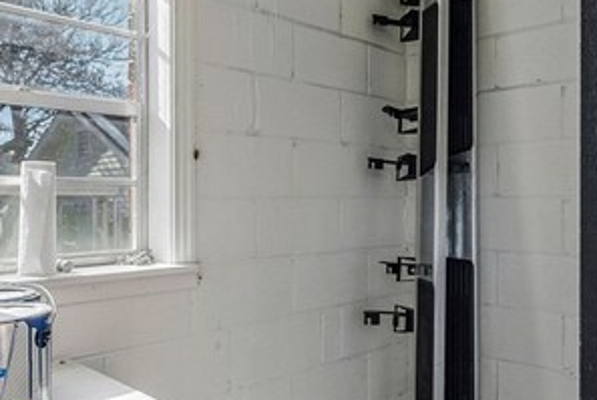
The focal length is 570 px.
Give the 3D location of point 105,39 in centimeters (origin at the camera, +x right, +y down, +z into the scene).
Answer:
(-57, -48, 174)

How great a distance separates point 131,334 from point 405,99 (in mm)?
1536

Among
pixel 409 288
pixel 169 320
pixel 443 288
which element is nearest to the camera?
pixel 169 320

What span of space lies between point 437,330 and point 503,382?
1.53ft

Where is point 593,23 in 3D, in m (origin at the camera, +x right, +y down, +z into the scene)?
(0.26, -0.15, 0.49)

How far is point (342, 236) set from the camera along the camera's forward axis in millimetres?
2220

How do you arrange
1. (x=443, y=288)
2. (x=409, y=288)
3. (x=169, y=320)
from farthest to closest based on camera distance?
(x=409, y=288), (x=443, y=288), (x=169, y=320)

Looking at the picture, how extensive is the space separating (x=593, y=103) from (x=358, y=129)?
181cm

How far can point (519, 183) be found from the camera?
2140 millimetres

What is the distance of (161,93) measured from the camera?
1.75 m

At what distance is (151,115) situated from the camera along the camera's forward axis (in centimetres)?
177

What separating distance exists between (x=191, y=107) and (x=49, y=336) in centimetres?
87

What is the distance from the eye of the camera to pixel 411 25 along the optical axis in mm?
2376

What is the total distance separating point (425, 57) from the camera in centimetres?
210

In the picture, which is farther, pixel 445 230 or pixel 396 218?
pixel 396 218

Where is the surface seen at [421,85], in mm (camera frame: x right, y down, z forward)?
(459, -423, 2100)

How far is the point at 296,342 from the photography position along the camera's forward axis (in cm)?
205

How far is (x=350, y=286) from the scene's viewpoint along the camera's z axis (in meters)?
2.24

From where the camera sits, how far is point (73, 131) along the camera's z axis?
1.66 meters

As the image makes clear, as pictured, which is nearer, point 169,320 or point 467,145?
point 169,320

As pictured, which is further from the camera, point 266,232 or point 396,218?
point 396,218

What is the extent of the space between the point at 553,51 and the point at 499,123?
32cm

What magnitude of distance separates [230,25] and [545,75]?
1.16 meters
